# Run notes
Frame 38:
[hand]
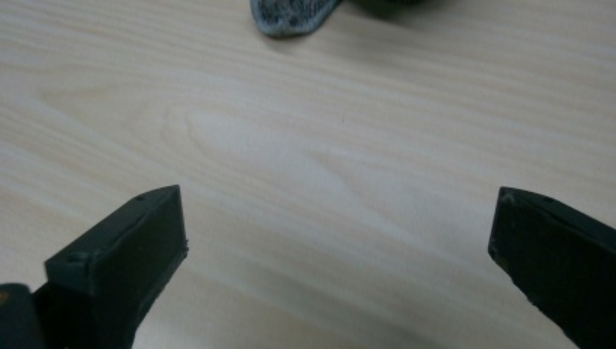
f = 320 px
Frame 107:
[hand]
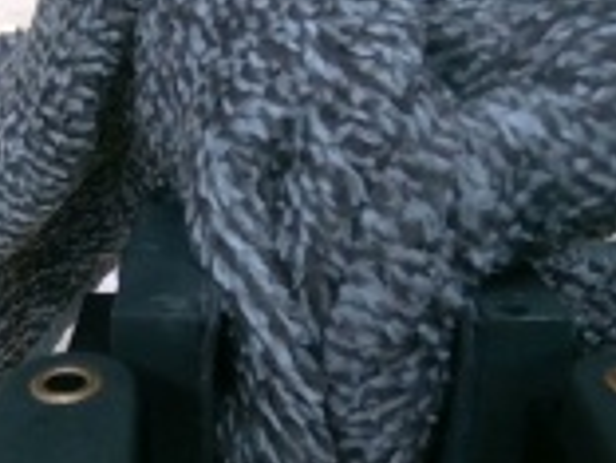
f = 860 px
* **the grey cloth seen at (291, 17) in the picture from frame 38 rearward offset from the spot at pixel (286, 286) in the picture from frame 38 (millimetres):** 51
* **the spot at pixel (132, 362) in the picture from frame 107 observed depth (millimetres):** 73
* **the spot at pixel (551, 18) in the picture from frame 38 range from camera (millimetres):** 189
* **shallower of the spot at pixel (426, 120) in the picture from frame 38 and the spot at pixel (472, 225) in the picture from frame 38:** spot at pixel (472, 225) in the picture from frame 38
